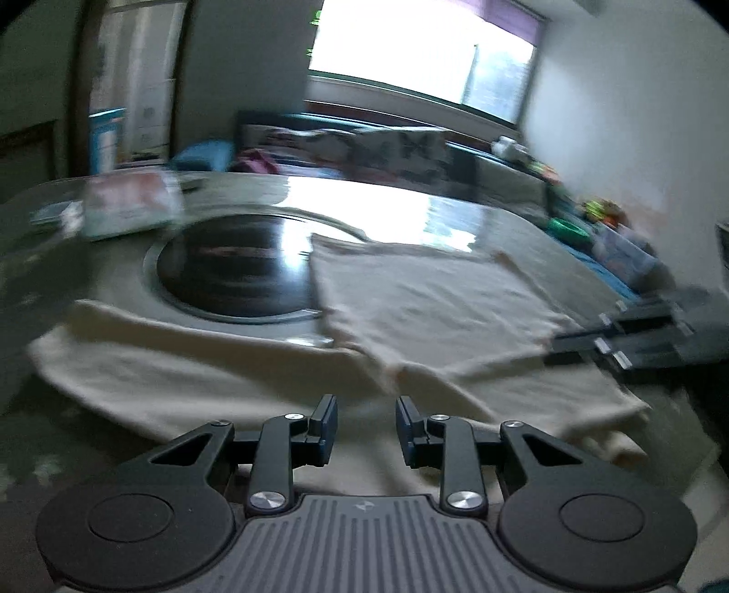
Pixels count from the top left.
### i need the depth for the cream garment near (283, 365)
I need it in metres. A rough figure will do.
0.21 m

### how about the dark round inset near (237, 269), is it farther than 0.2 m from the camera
yes

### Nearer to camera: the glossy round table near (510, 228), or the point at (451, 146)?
the glossy round table near (510, 228)

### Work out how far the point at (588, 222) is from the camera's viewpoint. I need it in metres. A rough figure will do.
1.97 m

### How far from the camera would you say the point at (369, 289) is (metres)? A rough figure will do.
0.32 m

